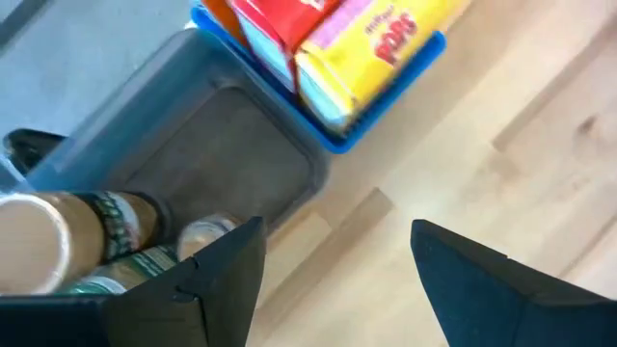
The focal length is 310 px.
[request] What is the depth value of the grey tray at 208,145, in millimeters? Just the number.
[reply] 275
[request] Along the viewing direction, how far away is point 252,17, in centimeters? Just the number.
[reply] 15
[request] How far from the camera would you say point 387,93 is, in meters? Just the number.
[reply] 0.22
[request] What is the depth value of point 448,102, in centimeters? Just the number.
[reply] 27
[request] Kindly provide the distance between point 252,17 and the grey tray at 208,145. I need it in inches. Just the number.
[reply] 6
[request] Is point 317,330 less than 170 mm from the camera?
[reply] no
